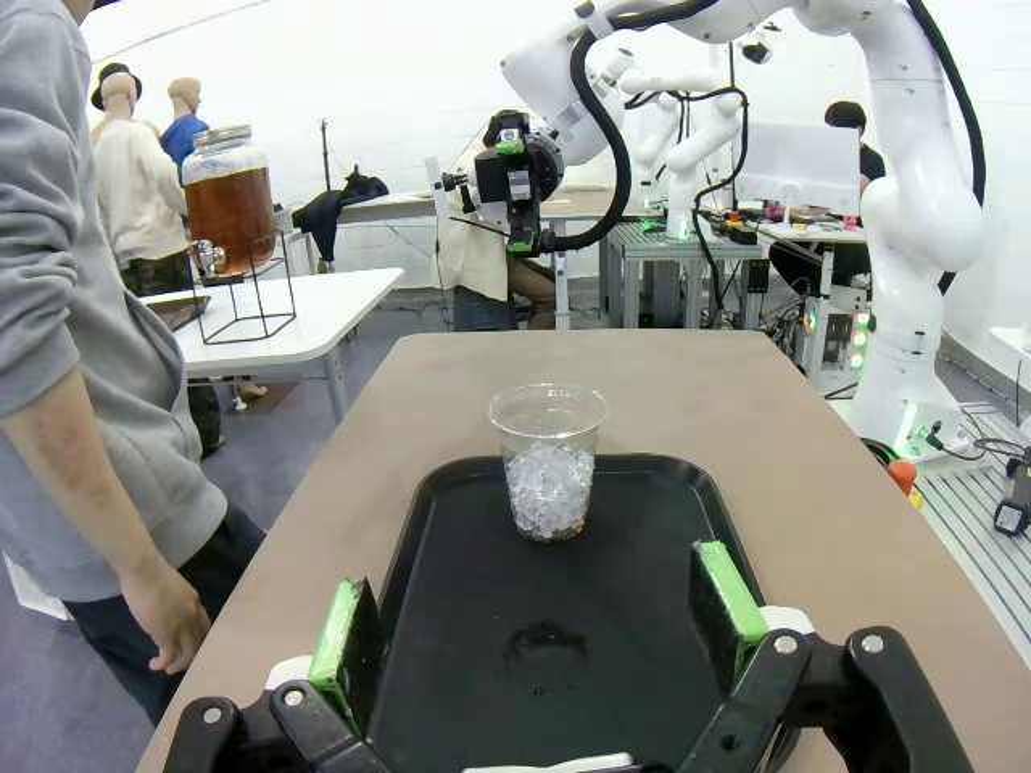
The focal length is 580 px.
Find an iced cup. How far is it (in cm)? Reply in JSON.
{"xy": [553, 506], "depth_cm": 43.3}
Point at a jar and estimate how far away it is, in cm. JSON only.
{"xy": [227, 169], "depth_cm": 83.5}
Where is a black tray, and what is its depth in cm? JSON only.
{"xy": [538, 653], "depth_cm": 35.6}
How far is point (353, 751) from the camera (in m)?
0.08
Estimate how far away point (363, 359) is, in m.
3.16
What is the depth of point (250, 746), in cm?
8.9
